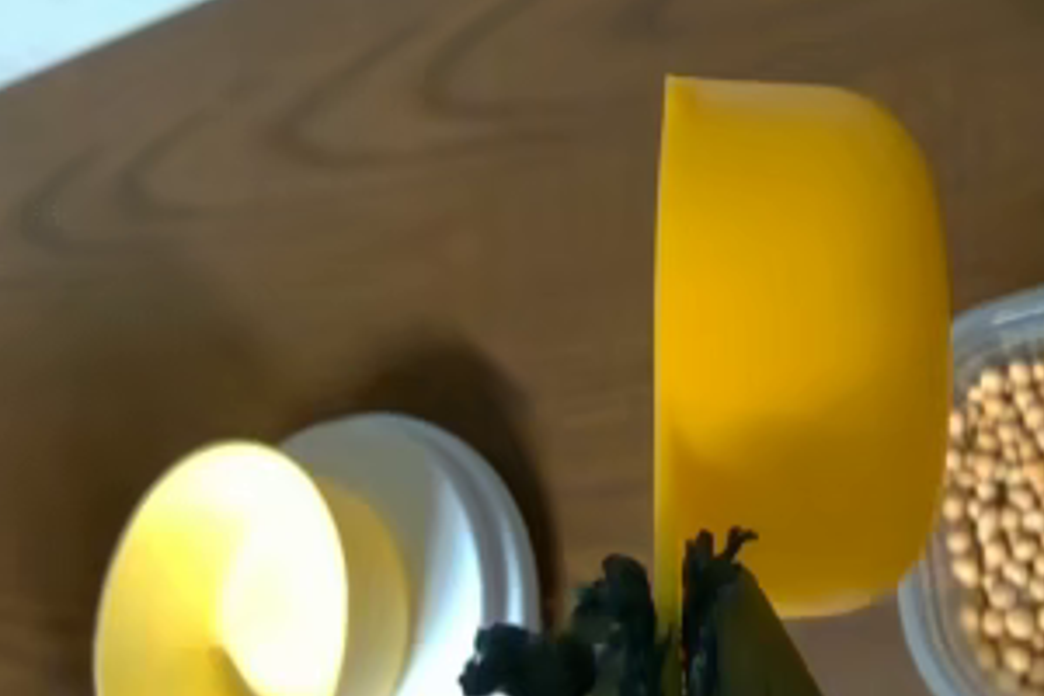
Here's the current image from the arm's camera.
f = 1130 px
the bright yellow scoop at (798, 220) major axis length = 0.057 m.
